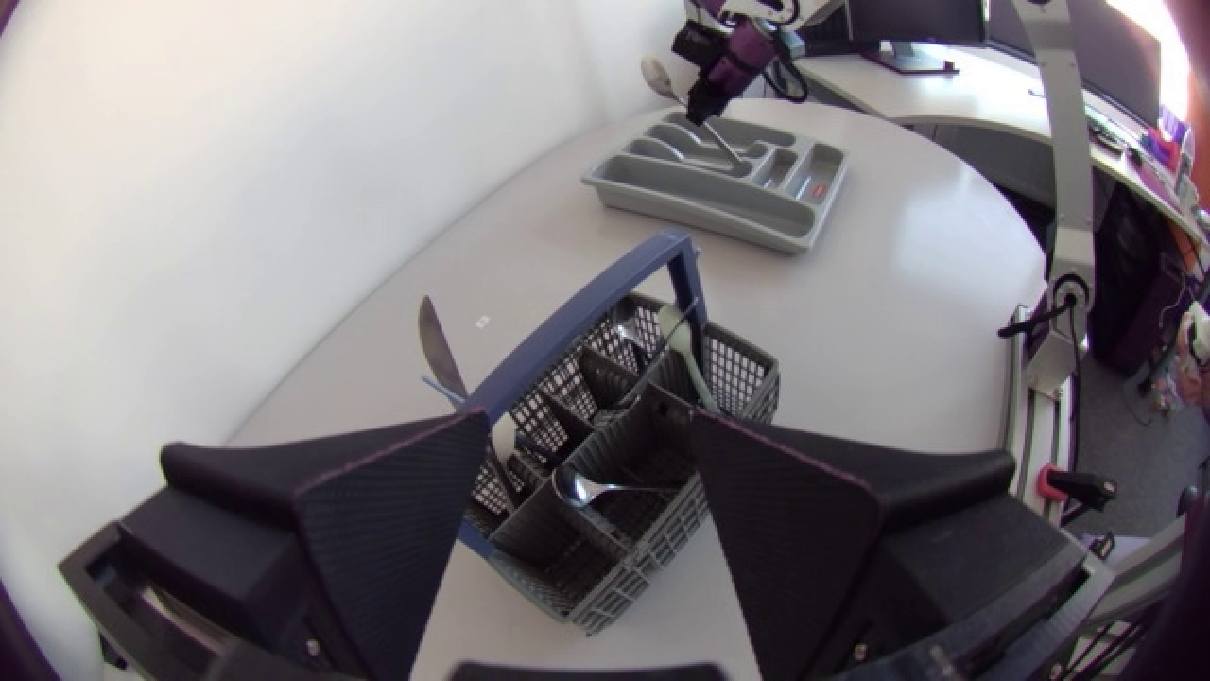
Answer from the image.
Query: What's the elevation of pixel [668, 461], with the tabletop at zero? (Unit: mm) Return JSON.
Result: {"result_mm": 27}
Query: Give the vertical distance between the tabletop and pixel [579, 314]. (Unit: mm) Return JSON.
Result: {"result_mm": 218}
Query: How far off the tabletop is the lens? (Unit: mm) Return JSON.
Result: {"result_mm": 364}
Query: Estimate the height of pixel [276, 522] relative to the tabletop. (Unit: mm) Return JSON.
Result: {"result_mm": 328}
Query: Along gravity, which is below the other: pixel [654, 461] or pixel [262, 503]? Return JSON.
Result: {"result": "pixel [654, 461]"}
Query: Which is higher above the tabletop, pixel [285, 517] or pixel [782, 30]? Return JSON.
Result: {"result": "pixel [285, 517]"}
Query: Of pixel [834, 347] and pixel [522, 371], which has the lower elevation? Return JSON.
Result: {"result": "pixel [834, 347]"}
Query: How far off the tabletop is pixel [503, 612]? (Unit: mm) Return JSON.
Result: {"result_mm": 0}
